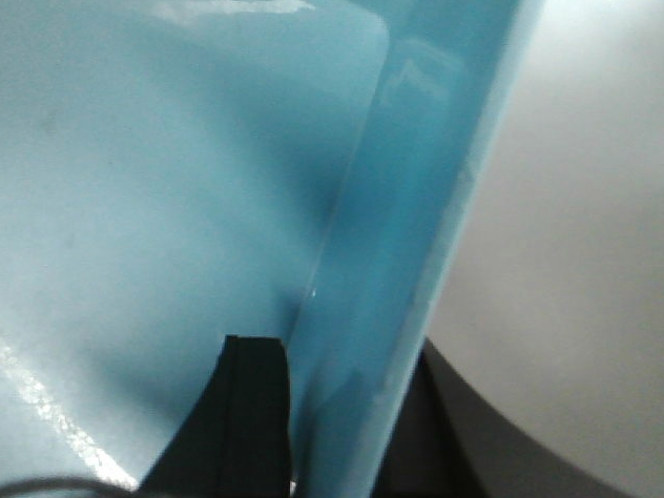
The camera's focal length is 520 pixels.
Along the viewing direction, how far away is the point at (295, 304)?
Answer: about 16.1 centimeters
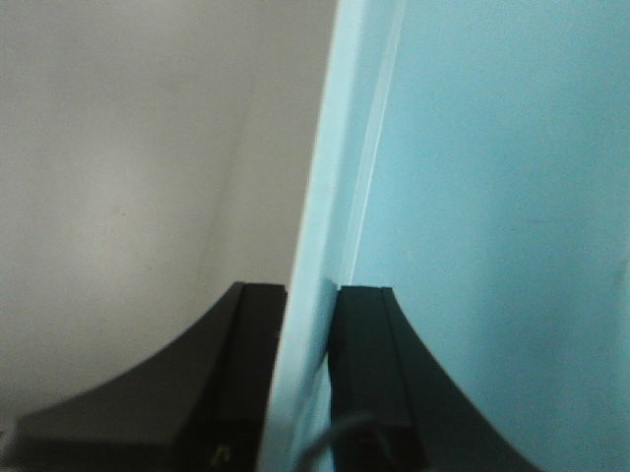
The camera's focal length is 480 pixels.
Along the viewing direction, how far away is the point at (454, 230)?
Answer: about 21.5 centimeters
